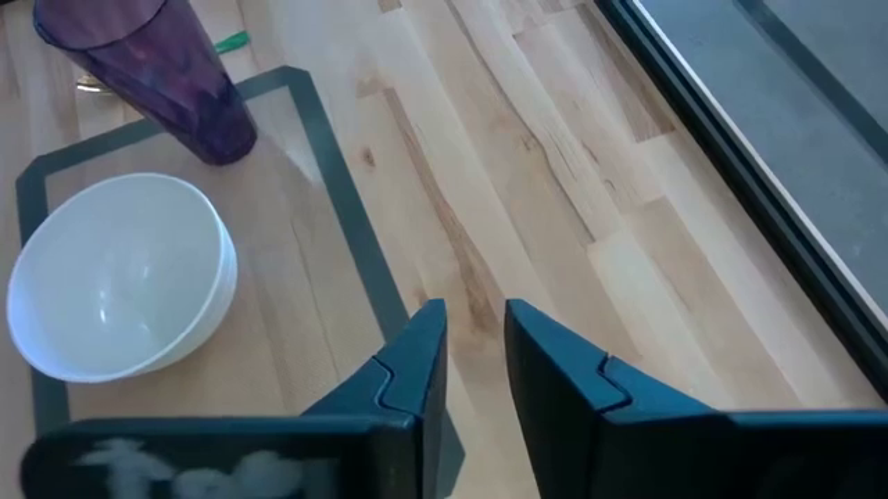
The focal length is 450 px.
1. What's the offset between my fingertips and the purple cup seen at (136,40), per axis of my own frame?
201 millimetres to the left, 78 millimetres up, 209 millimetres forward
2. The white bowl seen at (125,279): nearer than 220 millimetres to the end effector's fingertips?
no
